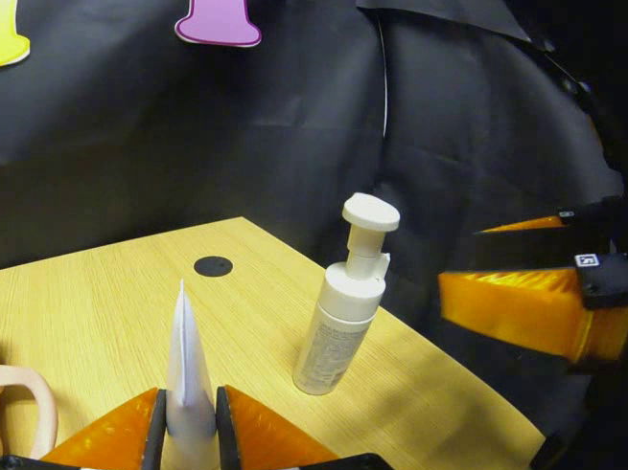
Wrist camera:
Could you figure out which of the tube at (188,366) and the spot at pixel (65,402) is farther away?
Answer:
the spot at pixel (65,402)
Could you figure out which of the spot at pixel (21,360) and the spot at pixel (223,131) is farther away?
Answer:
the spot at pixel (223,131)
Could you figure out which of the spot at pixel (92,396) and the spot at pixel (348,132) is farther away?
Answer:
the spot at pixel (348,132)
